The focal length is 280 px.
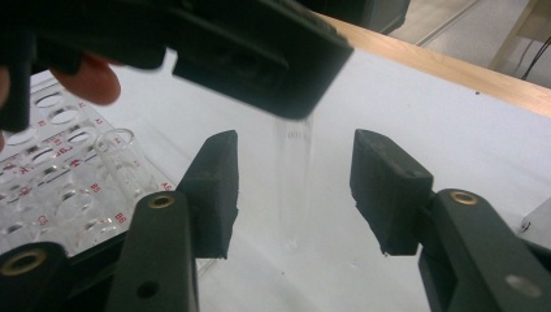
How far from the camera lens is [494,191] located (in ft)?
0.717

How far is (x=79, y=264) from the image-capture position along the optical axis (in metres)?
0.063

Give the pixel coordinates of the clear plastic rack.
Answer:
(59,195)

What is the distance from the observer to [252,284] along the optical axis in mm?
174

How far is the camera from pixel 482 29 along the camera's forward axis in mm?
1979

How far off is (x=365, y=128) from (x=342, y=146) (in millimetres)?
36

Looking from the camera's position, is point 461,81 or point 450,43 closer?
point 461,81

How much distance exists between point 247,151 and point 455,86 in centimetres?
24.5

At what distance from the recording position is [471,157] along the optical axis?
242 mm

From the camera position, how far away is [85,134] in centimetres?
16.2

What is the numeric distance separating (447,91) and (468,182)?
12.7cm

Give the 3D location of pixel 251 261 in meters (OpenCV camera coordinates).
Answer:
(-0.015, 0.069, 0.184)

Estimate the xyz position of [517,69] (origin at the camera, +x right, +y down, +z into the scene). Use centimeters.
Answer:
(127.1, -45.3, 147.0)

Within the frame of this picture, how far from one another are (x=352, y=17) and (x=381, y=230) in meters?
1.491

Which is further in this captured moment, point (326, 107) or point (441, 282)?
point (326, 107)

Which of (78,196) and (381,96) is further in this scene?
(381,96)

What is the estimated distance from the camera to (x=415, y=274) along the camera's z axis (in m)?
0.177

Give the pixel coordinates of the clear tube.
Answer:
(294, 189)

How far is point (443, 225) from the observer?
69 millimetres
